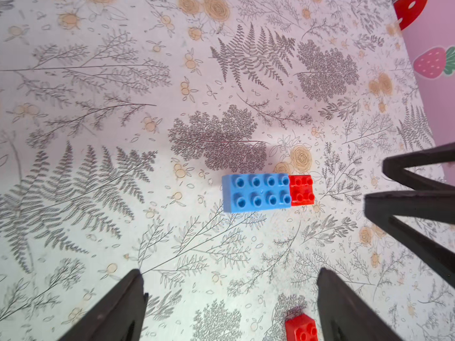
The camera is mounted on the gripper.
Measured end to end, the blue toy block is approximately 0.066 m.
